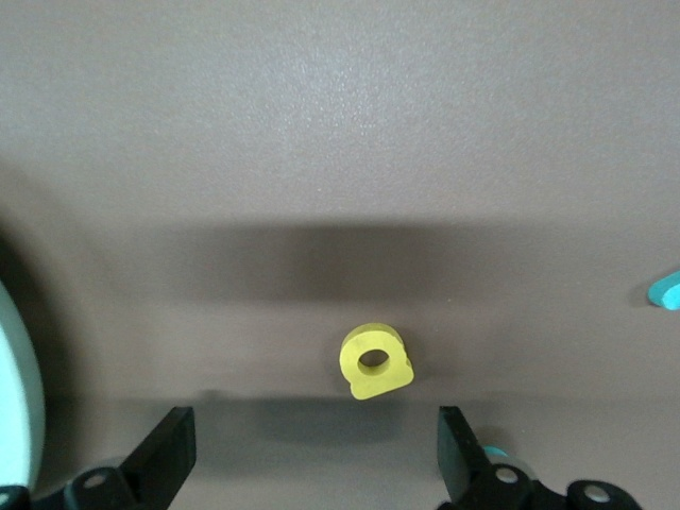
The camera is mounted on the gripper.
TCP aim correction toward the pale mint-green plate @ (22, 401): left by 0.093 meters; up by 0.019 meters
